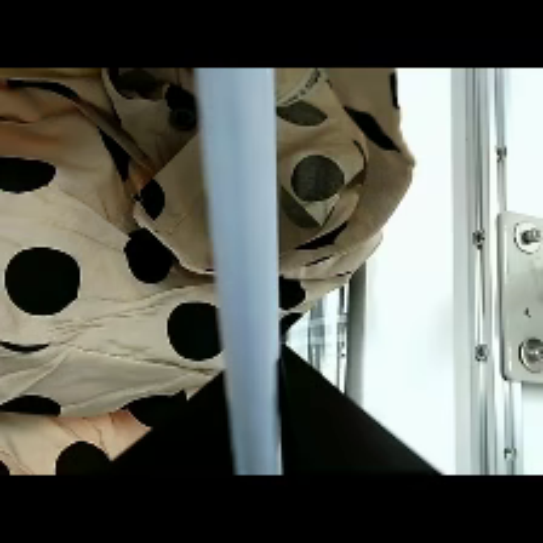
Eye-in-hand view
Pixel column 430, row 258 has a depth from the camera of 332 mm.
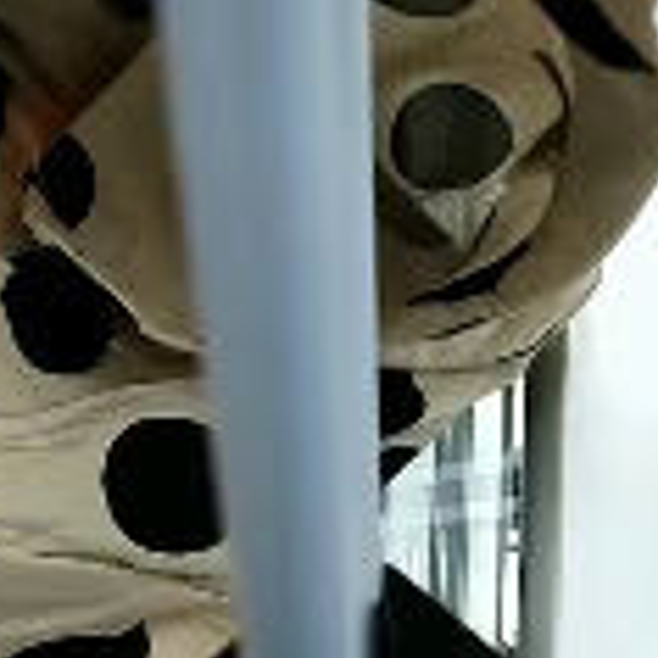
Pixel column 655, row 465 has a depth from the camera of 322 mm.
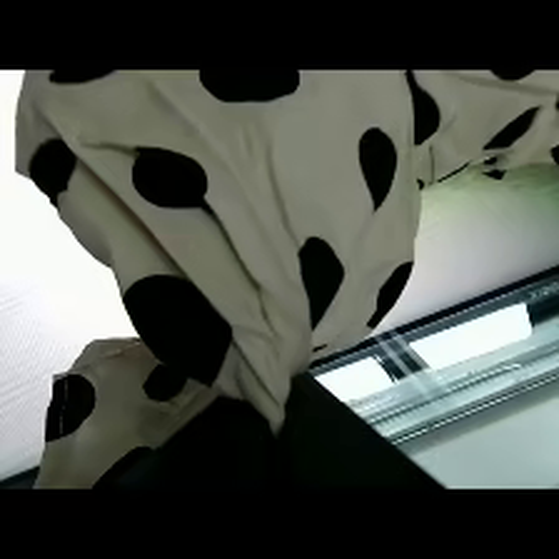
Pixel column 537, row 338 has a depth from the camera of 365 mm.
